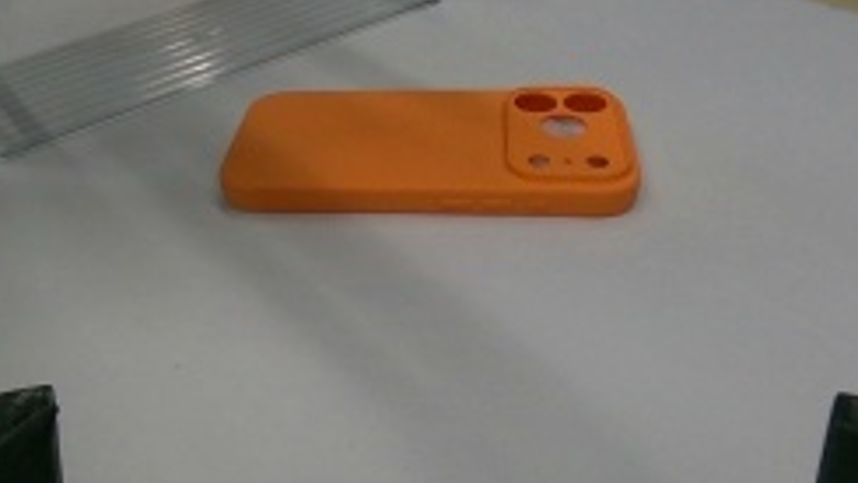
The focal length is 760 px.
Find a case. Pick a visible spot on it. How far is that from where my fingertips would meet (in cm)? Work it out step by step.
Where the fingertips would meet: at (417, 397), depth ≈ 11.2 cm
Case: at (429, 152), depth ≈ 28.3 cm
Ahead = object depth − fingertip depth = 28.3 − 11.2 = 17.1 cm
Right of the fingertips ≈ 1.8 cm
Down from the fingertips ≈ -8.1 cm
Distance = √(ahead² + right² + down²) = √(17.1² + 1.8² + (-8.1)²) = 19.0 cm
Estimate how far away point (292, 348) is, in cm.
23.5
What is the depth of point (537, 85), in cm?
33.7
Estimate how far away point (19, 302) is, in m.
0.263
